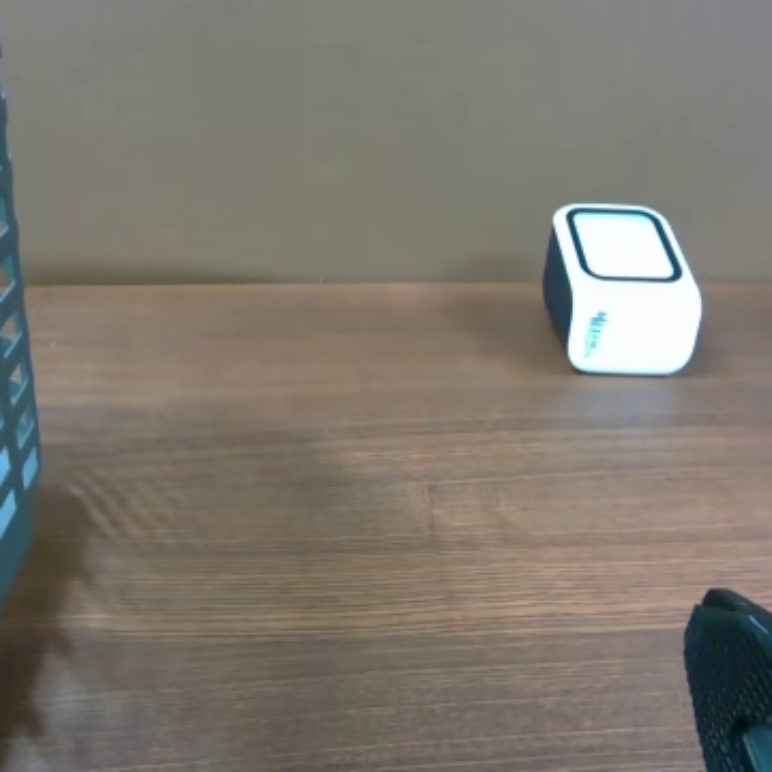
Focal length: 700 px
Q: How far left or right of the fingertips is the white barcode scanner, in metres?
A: 0.196m right, roughly.
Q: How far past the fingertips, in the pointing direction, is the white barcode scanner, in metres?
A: Around 0.379m forward.
